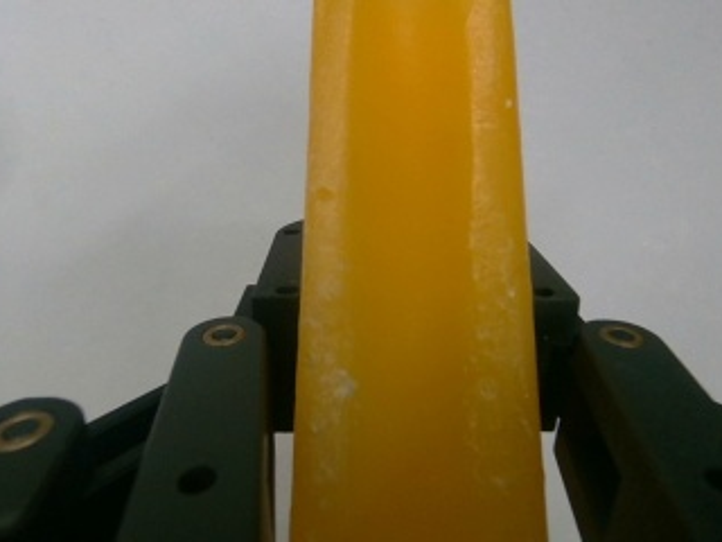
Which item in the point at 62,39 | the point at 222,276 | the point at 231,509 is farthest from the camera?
the point at 62,39

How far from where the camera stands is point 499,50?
0.082 metres

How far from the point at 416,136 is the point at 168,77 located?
169mm

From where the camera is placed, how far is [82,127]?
0.644 feet

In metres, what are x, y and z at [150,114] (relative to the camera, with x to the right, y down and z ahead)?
(-0.087, -0.065, 0.200)

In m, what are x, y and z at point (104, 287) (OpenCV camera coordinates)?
(-0.092, 0.006, 0.175)

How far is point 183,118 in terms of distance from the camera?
0.200 metres

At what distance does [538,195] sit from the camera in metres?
0.201

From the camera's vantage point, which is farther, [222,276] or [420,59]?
[222,276]

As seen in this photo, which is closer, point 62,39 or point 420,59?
point 420,59

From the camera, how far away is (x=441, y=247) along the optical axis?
0.073 metres

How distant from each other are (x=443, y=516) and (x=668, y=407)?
1.26 inches

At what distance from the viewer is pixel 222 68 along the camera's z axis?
0.687 ft

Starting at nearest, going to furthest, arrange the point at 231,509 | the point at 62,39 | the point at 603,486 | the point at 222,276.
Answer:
the point at 231,509
the point at 603,486
the point at 222,276
the point at 62,39

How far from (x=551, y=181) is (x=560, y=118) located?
32mm

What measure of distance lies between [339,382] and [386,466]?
1.3cm

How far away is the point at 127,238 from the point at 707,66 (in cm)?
26.7

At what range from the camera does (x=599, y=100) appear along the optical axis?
0.217 meters

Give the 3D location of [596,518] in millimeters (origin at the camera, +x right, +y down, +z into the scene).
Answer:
(34, 36, 70)

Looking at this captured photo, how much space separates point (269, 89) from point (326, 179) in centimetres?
14.8

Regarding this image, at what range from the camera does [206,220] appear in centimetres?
18.7

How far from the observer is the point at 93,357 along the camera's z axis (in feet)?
0.549

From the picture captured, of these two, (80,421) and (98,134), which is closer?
(80,421)
